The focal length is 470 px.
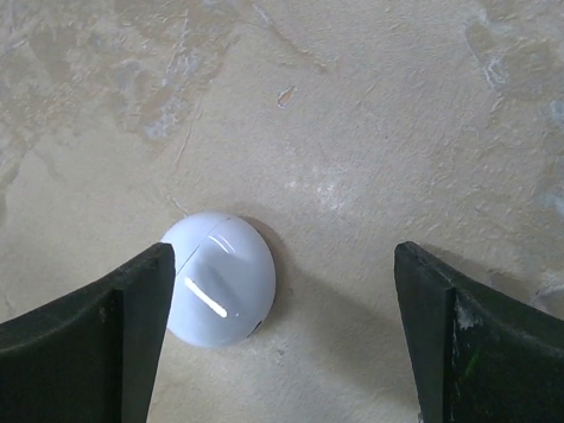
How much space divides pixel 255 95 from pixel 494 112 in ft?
0.28

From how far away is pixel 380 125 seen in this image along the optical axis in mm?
159

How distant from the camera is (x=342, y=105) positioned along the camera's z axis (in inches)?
6.53

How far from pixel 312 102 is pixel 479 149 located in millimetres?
60

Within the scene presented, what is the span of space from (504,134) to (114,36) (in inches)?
6.89

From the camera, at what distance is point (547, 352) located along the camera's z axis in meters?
0.06

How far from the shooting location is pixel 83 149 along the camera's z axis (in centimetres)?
22.2

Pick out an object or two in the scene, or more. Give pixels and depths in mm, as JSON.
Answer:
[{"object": "white case", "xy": [219, 278], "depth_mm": 160}]

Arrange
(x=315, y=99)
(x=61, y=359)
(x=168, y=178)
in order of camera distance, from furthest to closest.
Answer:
1. (x=168, y=178)
2. (x=315, y=99)
3. (x=61, y=359)

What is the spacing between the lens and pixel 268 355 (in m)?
0.17

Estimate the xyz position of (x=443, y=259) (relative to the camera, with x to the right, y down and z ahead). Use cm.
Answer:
(5.2, 1.5, 14.8)

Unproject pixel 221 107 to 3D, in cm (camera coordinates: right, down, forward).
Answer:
(-2.4, -4.2, 18.8)

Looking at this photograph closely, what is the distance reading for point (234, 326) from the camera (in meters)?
0.16

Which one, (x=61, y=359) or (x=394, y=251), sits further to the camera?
(x=394, y=251)

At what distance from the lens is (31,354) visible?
0.224ft

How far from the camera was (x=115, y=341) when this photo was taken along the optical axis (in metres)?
0.10

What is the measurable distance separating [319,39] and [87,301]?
4.85 inches

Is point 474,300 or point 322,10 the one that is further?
point 322,10
